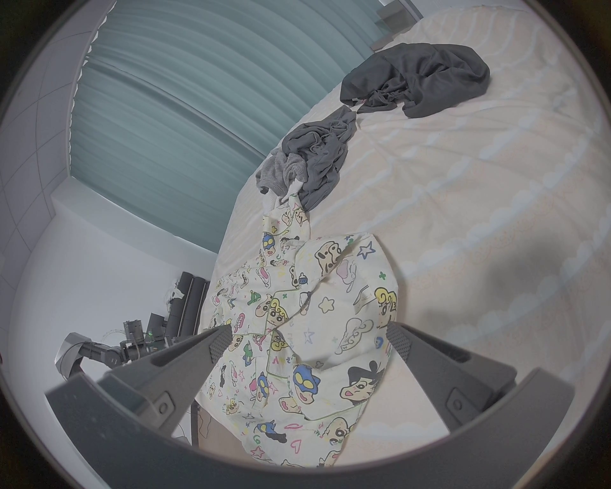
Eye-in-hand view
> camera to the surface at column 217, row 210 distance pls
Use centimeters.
approx. 178.1 centimeters
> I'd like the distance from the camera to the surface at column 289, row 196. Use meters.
approx. 0.378 meters
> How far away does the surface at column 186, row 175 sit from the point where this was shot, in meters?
approx. 1.390 meters
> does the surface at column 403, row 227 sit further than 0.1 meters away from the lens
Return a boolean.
true
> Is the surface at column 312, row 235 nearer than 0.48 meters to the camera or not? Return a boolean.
true
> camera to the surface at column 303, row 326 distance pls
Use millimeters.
approx. 222 millimeters
